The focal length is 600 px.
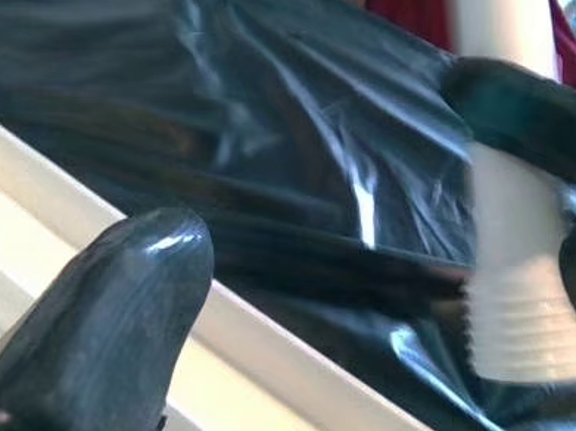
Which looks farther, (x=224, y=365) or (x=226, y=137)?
(x=226, y=137)

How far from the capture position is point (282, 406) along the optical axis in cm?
21.6

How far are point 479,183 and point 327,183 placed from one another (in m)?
0.193

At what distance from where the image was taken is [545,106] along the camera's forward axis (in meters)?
0.175

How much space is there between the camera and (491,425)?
0.253 m

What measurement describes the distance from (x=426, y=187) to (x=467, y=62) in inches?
8.82

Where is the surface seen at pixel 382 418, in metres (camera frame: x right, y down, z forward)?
(0.032, 0.069, 0.201)

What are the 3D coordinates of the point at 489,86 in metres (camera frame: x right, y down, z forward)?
(0.066, -0.043, 0.188)

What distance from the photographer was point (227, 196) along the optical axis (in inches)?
13.76

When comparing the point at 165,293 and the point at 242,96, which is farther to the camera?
the point at 242,96

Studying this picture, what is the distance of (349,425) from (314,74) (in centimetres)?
38.2

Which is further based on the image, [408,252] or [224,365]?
[408,252]

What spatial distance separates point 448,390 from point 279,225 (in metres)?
0.129

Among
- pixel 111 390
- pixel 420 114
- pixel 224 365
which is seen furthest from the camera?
pixel 420 114

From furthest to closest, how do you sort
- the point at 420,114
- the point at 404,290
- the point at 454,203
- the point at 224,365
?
the point at 420,114 → the point at 454,203 → the point at 404,290 → the point at 224,365

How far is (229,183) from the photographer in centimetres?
36.2

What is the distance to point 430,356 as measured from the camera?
28.3cm

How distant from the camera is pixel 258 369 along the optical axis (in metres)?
0.224

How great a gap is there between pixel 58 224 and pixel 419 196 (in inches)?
9.31

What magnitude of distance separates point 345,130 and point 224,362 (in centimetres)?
26.7

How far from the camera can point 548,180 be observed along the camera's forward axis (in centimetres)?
18.6

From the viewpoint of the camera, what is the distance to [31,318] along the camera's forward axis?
68mm

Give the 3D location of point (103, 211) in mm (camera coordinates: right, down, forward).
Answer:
(-74, -2, 249)
